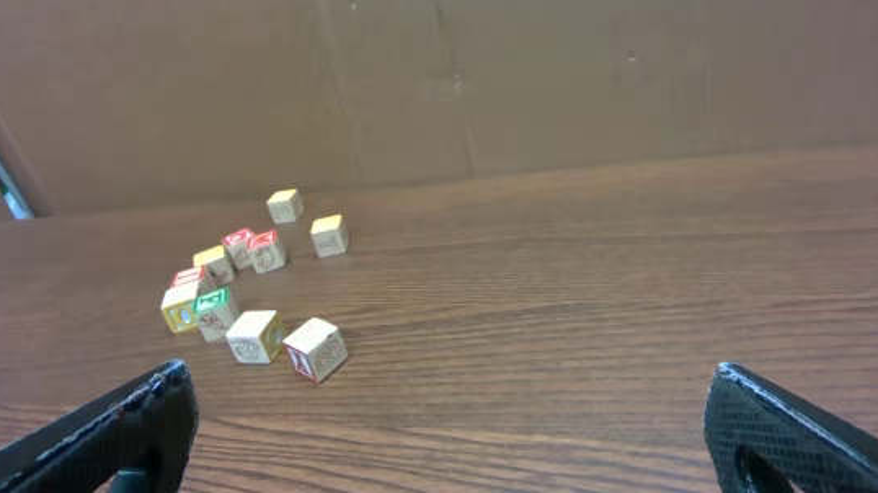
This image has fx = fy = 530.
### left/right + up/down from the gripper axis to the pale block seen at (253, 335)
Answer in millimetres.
left: 147 mm and down: 189 mm

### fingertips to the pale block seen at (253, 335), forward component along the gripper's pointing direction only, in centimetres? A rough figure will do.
25 cm

